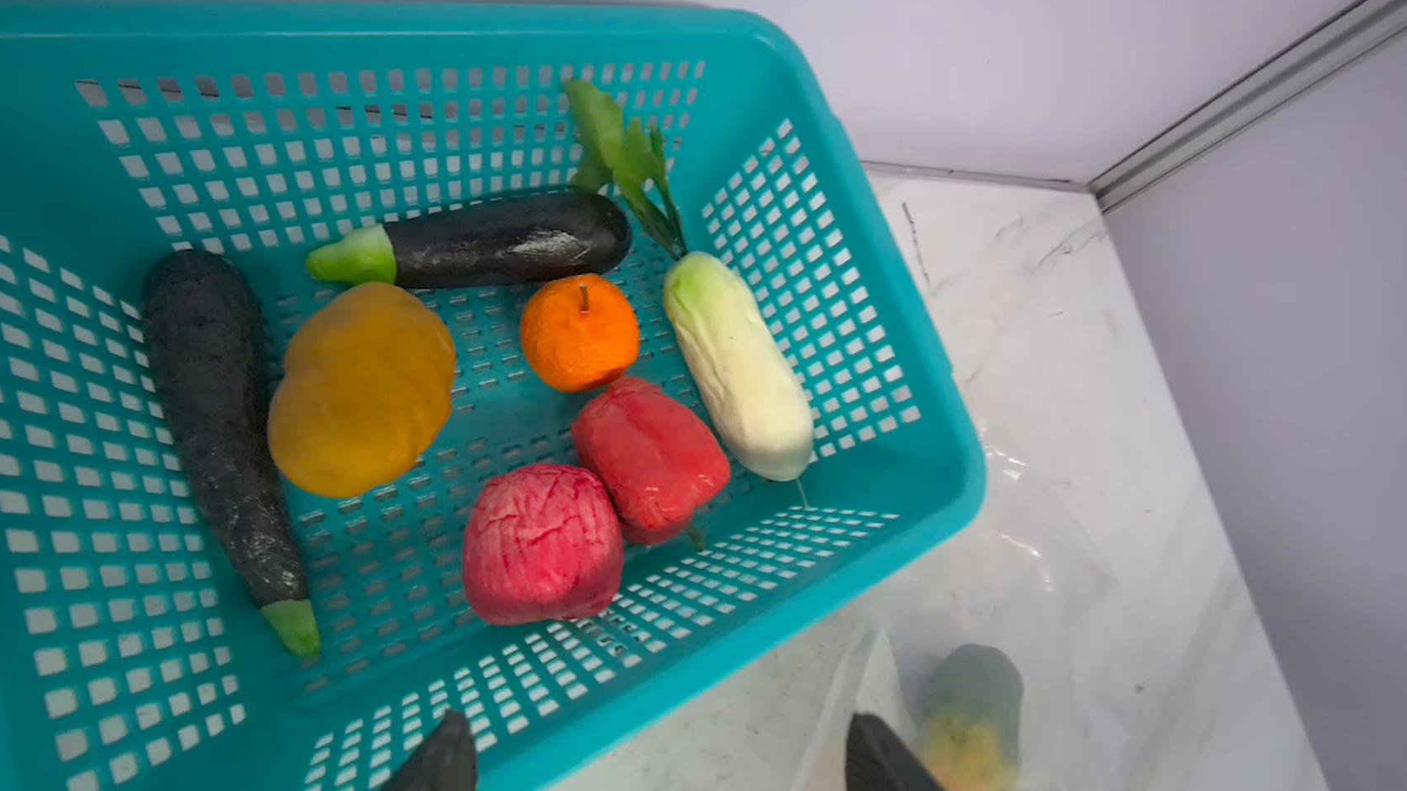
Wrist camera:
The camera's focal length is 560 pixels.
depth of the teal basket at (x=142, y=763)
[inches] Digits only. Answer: 6
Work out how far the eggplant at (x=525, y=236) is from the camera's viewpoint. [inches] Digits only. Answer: 11
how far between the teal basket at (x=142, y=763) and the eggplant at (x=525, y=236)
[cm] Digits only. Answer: 23
